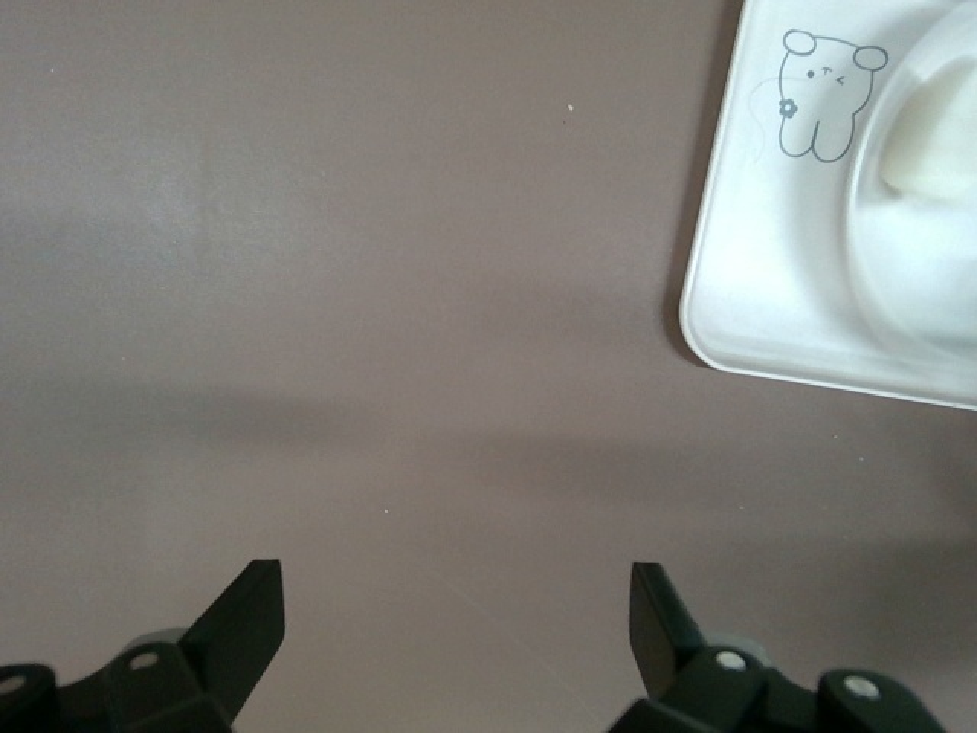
(1) In the wrist view, how should the gripper be shifted to sit in line with the bunny drawing near (817, 95)?
Solution: Slide 7.3 inches to the right and 7.8 inches up.
(2) Would the bunny drawing near (817, 95) remain out ahead of the end effector after it moves 10 inches forward? Reply YES or NO.
Solution: NO.
